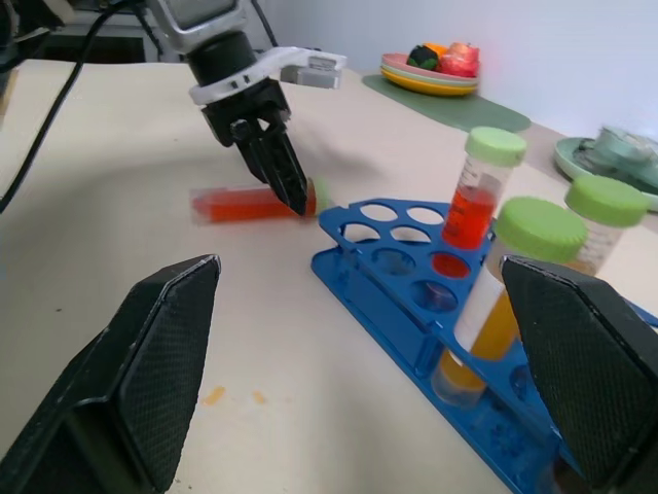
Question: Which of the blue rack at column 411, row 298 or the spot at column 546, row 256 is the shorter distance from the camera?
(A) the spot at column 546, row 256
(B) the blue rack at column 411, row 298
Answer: (A) the spot at column 546, row 256

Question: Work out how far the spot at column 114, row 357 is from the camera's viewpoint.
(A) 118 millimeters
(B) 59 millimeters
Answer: (B) 59 millimeters

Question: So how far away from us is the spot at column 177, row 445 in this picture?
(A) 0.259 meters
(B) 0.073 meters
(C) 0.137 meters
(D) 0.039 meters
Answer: (B) 0.073 meters

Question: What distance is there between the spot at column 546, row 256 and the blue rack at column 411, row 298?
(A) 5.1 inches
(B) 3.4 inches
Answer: (B) 3.4 inches

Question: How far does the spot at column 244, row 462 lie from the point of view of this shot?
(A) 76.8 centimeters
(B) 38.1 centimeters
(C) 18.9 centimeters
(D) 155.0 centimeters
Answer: (C) 18.9 centimeters

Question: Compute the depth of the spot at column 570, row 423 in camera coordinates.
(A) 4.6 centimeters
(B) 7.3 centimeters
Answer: (B) 7.3 centimeters

